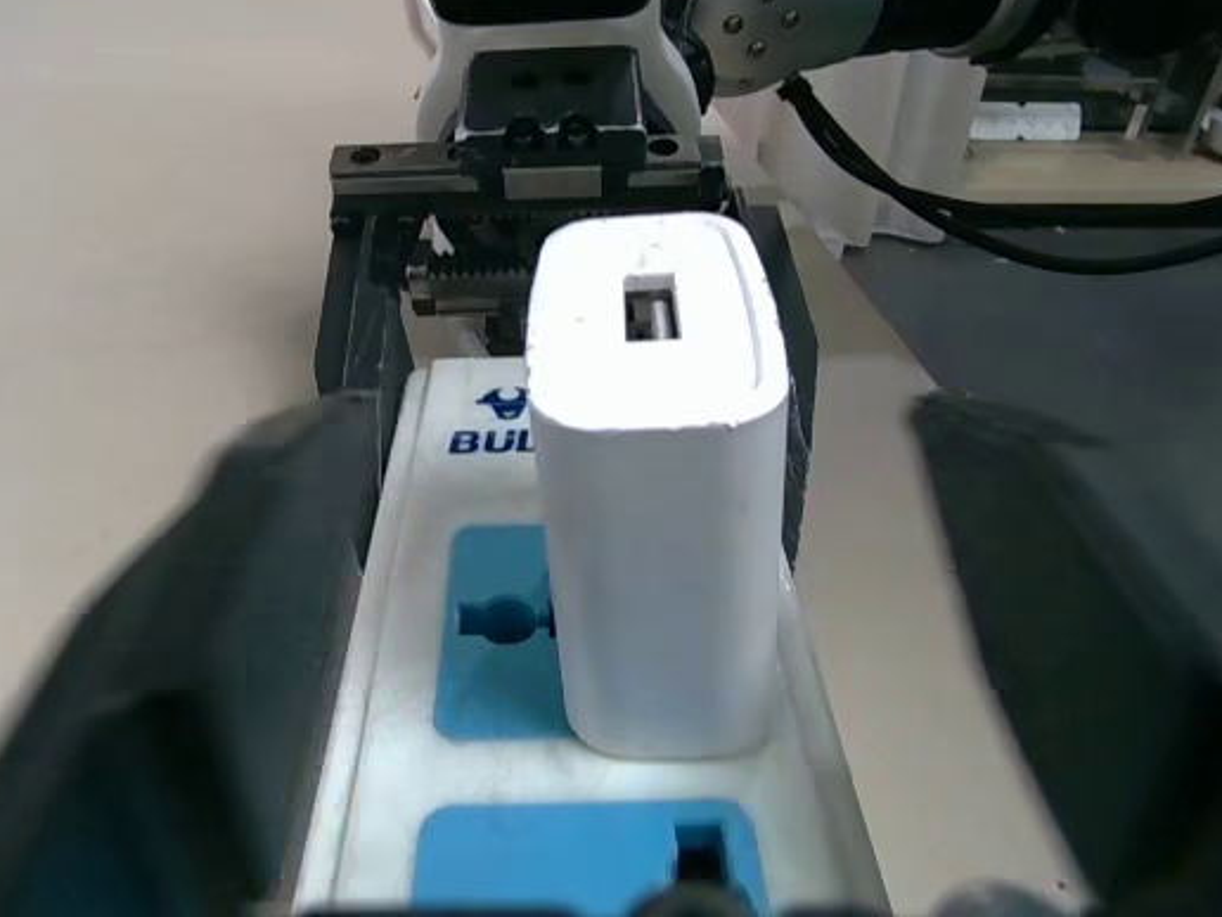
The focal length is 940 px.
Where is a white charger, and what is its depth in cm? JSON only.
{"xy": [657, 349], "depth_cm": 8.7}
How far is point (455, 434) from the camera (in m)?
0.149
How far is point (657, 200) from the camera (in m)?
0.195
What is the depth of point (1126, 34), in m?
0.270
